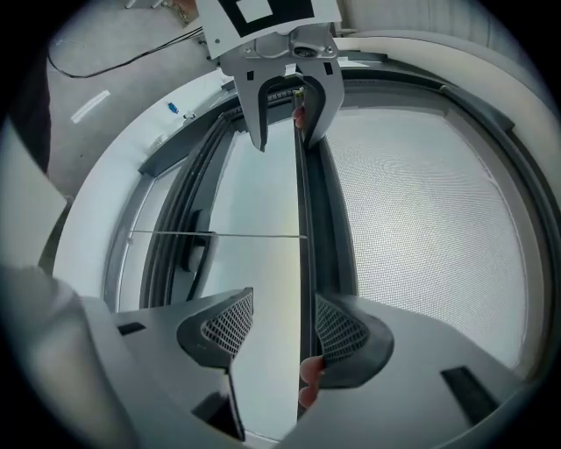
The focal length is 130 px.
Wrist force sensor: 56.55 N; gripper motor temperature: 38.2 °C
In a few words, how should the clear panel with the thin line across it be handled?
Gently, without pressing hard on it.
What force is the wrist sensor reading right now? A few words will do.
56.55 N
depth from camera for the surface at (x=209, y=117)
358mm.
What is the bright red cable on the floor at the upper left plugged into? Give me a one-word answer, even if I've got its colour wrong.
Black
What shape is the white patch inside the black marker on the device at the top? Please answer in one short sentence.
The white patch is roughly square.
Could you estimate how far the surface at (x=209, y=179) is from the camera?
281mm.
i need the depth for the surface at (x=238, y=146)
361mm.
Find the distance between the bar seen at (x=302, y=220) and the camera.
114mm.
